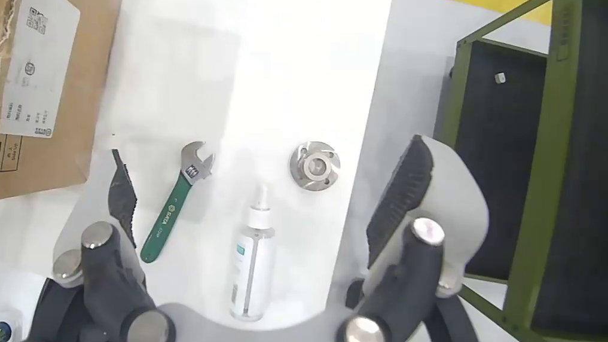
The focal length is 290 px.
Of the sticker at (46, 27) and the green-handled adjustable wrench, the one farther from the camera is the green-handled adjustable wrench.
To fit around the metal flanged bushing at (314, 163), the fingers should spread 5.5 centimeters.
From the viewpoint of this photo, the metal flanged bushing at (314, 163) is 30.9 centimeters away.
